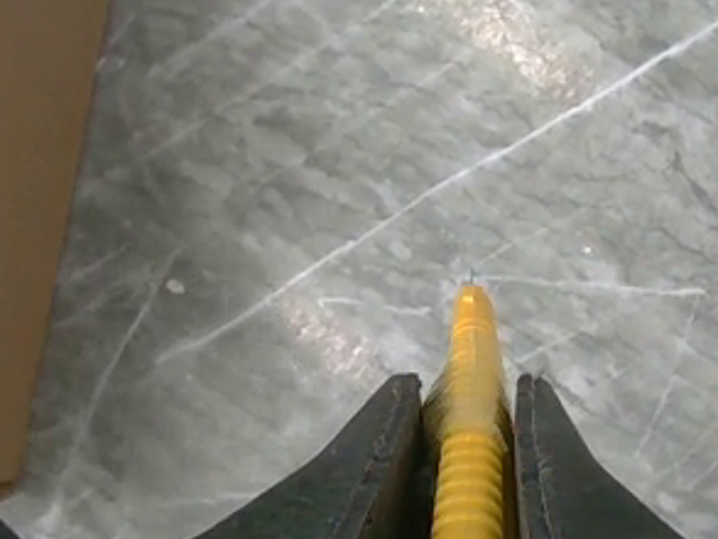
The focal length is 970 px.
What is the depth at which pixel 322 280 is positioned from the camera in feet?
1.304

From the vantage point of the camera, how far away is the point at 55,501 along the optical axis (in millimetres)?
439

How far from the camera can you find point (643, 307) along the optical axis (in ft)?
1.168

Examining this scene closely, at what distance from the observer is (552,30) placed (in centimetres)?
36.6

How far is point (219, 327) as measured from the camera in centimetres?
41.3

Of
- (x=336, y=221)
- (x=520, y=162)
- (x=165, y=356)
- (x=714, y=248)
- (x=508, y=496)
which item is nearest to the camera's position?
(x=508, y=496)

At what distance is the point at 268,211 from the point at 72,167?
88mm

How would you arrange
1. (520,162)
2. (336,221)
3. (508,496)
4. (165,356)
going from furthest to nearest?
(165,356)
(336,221)
(520,162)
(508,496)

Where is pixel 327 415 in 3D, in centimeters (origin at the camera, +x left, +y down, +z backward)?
(1.2, 5.9, -39.8)

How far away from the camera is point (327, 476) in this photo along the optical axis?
0.337ft

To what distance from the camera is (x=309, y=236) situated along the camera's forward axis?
1.309 feet

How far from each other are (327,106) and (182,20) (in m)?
0.074

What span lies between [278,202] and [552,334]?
0.124m

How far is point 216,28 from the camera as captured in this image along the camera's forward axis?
411mm

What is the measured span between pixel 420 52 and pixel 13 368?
8.40 inches

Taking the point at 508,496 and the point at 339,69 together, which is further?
the point at 339,69

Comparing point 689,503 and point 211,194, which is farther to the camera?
point 211,194

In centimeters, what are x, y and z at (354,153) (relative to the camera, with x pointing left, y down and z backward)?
(0.1, -4.7, -39.3)

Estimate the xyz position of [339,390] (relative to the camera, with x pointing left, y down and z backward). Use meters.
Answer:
(0.007, 0.049, -0.396)

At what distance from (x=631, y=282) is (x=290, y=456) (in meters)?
0.156

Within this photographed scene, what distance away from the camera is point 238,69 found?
408 mm

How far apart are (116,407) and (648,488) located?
0.225m

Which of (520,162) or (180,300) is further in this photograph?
(180,300)
